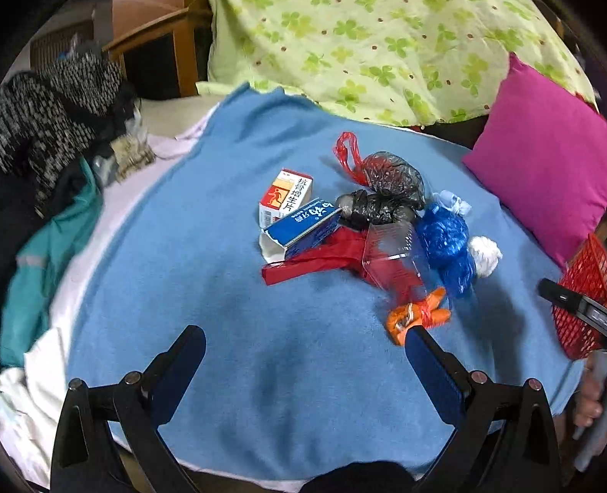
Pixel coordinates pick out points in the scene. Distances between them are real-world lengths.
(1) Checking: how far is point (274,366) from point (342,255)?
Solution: I'd say 118 mm.
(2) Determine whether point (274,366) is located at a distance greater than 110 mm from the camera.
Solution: Yes.
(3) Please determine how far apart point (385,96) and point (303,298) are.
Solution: Estimated: 805 mm.
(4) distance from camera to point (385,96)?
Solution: I'd say 687 mm.
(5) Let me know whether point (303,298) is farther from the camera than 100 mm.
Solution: Yes.
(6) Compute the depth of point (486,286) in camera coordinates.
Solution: 246 mm or so.
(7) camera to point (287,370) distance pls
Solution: It's about 191 mm away.
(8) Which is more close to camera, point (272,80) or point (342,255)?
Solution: Point (342,255) is nearer the lens.
